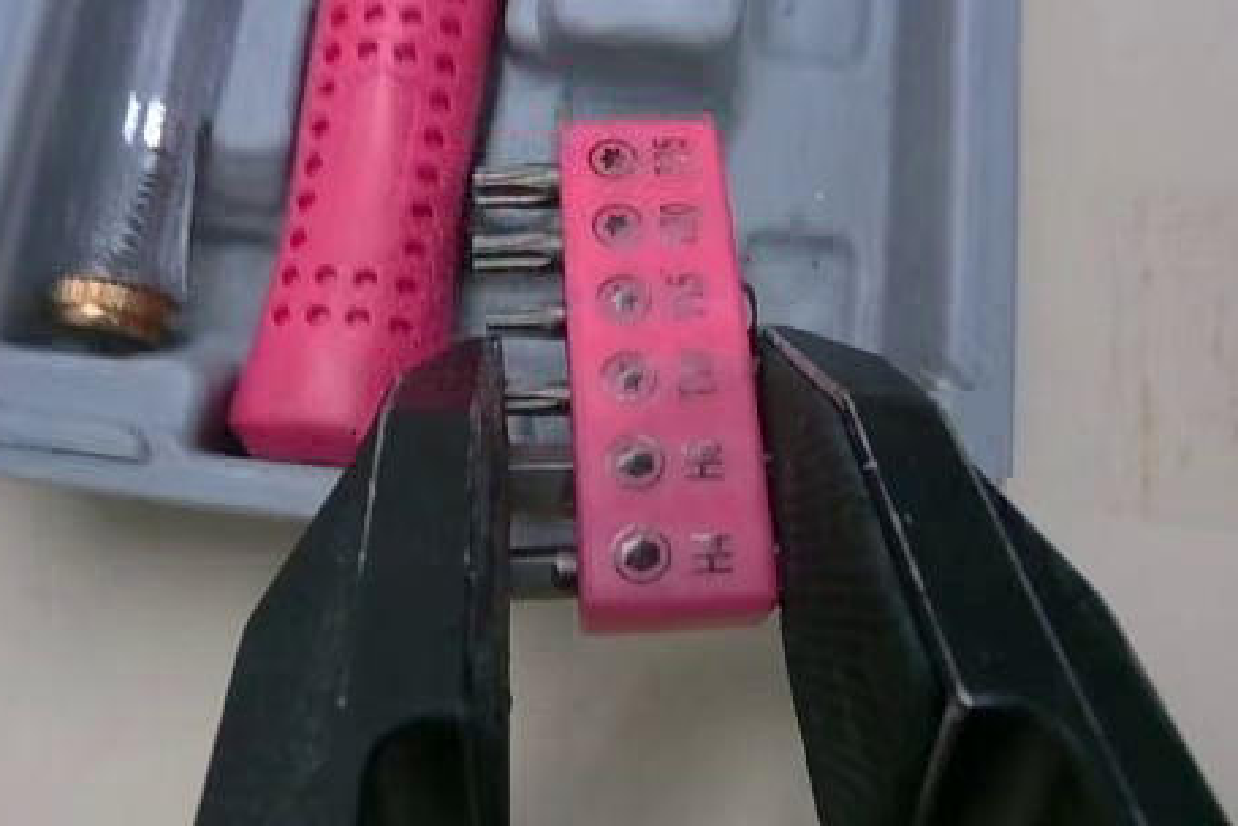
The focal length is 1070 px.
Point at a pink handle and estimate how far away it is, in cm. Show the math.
Position in the image: (365, 281)
Endpoints: (310, 65), (480, 101)
Size in pixels = √((480 - 310)² + (101 - 65)²) = 174 px
Physical size ≈ 2.0 cm
Depth = focal length × physical size / size in pixels = 1070 × 2.0 / 174 = 12.3 cm
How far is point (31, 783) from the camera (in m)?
0.127
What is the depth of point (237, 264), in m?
0.135
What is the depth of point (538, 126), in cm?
13.3
